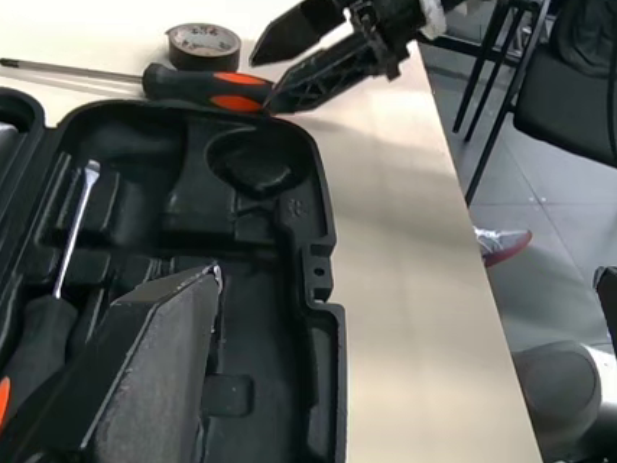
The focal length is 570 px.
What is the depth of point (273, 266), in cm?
27.1
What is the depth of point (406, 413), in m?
0.243
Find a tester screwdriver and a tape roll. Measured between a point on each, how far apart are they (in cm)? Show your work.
Tester screwdriver: pixel (208, 88), depth: about 35.9 cm
Tape roll: pixel (198, 45), depth: about 38.4 cm
Offset in the image plane: about 4.0 cm
Depth offset = 38.4 - 35.9 = 2.5 cm
Straight-line distance = sqrt(offset in the image plane^2 + depth offset^2) = sqrt(4.0^2 + 2.5^2) = 4.7 cm
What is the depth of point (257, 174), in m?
0.302
